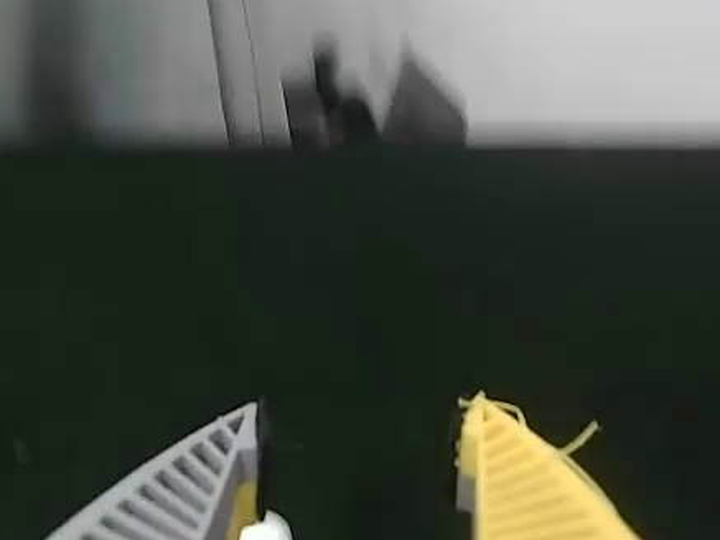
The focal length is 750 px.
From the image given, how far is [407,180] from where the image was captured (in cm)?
44.8

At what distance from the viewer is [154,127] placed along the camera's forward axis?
0.66 meters

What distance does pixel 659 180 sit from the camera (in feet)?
1.63

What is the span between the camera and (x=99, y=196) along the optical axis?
0.40 m

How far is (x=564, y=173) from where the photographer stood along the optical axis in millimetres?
481

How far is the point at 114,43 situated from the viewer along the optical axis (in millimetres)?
595

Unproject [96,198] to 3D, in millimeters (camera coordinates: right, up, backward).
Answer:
(-142, 38, -394)

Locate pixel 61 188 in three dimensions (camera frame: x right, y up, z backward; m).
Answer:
(-0.161, 0.044, -0.394)

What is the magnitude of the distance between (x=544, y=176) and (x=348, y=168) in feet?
0.41

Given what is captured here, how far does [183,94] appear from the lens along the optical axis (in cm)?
63.9

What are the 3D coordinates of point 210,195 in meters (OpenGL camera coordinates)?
(-0.083, 0.042, -0.410)

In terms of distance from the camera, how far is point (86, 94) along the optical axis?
0.61 metres

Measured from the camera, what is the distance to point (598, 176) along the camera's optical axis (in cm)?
48.7
